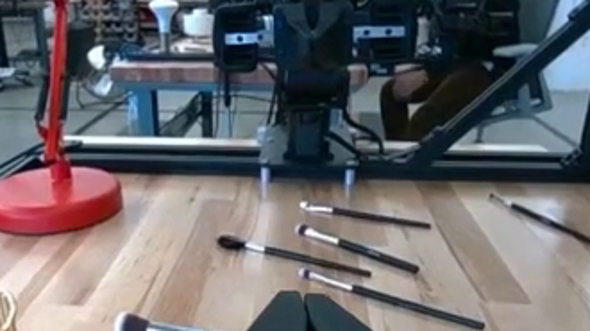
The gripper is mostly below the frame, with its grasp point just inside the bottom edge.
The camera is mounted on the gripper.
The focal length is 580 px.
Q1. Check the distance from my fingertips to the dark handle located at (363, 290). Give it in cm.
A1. 37.5

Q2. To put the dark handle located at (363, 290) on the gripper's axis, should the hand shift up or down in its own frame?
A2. down

